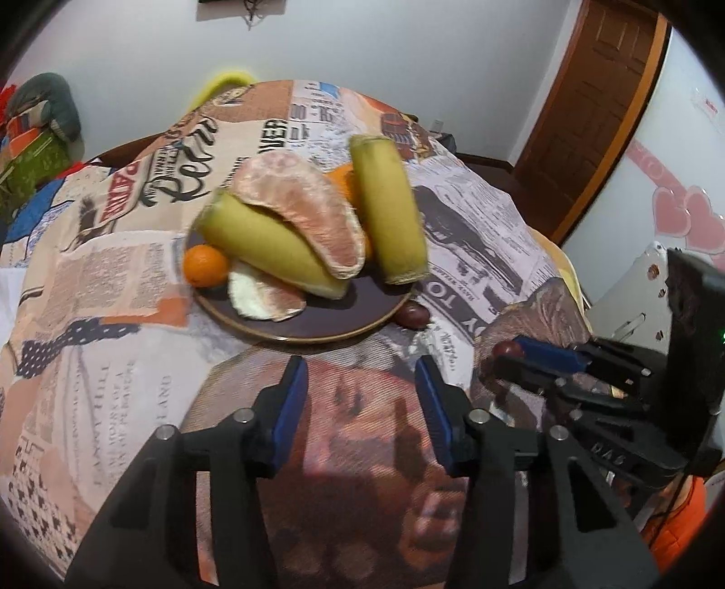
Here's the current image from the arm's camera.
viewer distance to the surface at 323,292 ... 182 millimeters.
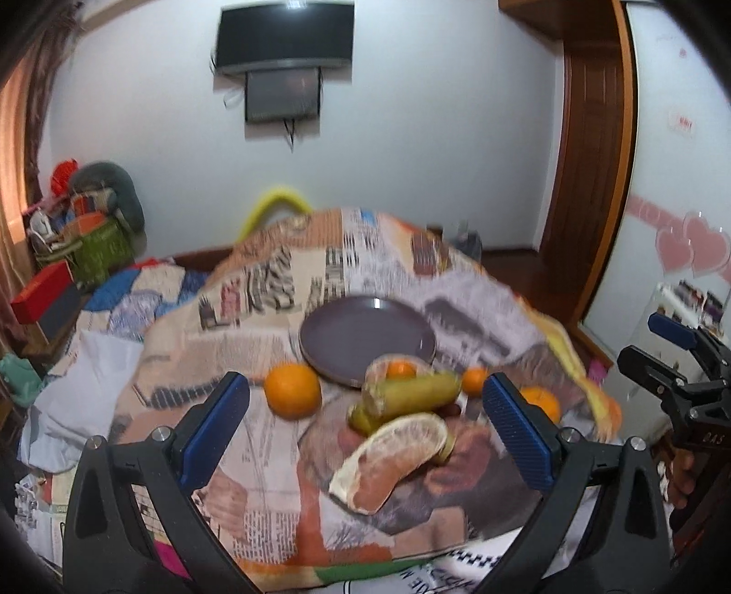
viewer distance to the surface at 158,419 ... 258 millimeters.
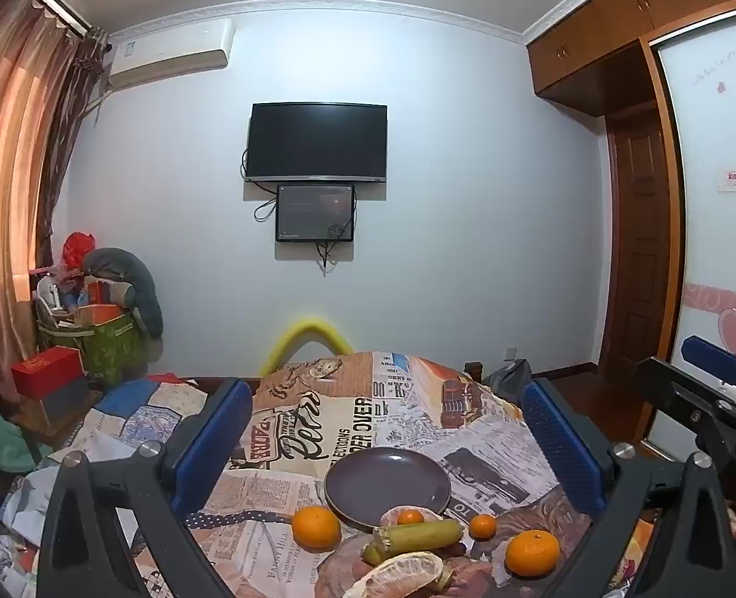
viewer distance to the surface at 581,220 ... 1915 millimeters.
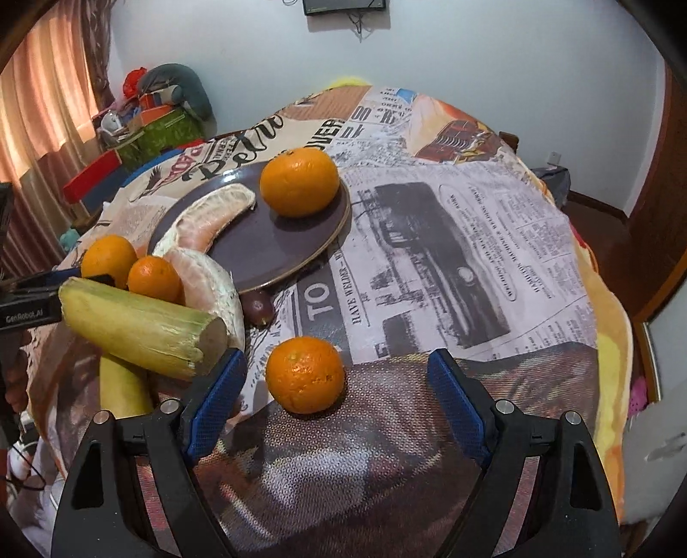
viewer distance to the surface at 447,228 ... 201 millimeters.
